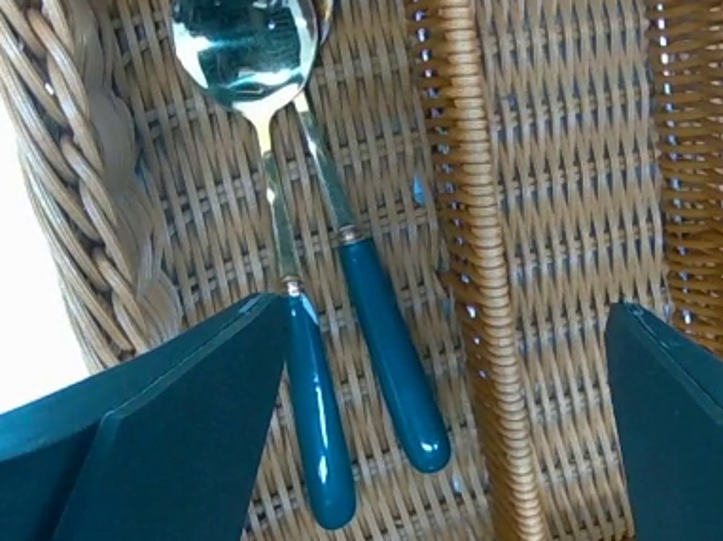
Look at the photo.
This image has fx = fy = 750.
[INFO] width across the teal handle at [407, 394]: 1.4cm.
